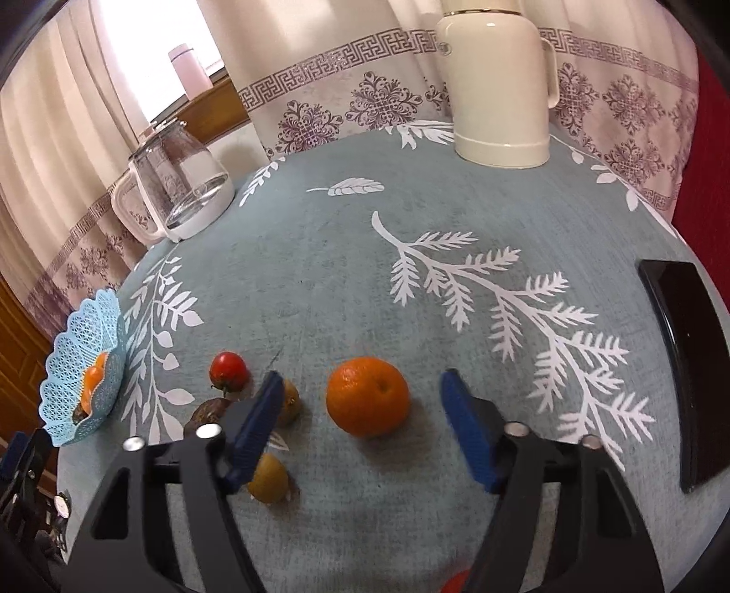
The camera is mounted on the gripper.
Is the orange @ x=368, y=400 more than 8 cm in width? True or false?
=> false
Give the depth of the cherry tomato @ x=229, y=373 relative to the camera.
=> around 16.5 cm
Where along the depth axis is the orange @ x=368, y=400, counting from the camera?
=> around 11.6 cm
